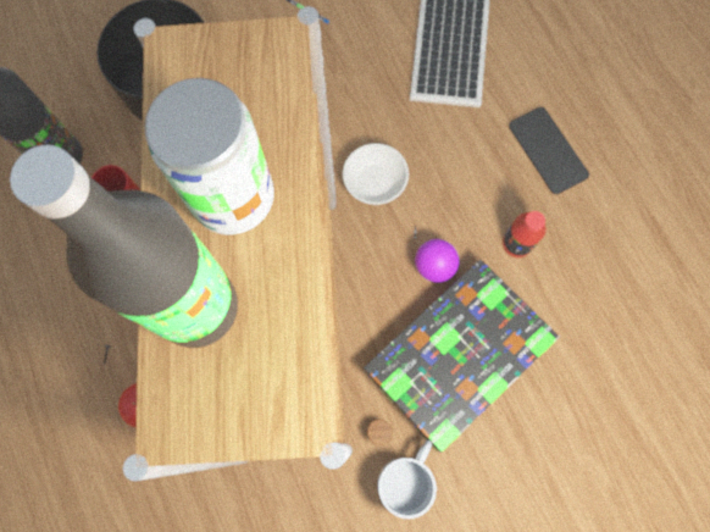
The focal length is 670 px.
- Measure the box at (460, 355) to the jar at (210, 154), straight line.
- 70.2 cm
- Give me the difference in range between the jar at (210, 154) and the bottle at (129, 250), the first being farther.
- 9.6 cm
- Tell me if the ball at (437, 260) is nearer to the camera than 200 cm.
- yep
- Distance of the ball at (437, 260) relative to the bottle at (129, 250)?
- 77.3 cm
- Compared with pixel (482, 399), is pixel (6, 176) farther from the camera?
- yep
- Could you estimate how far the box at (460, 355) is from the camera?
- 107.9 cm
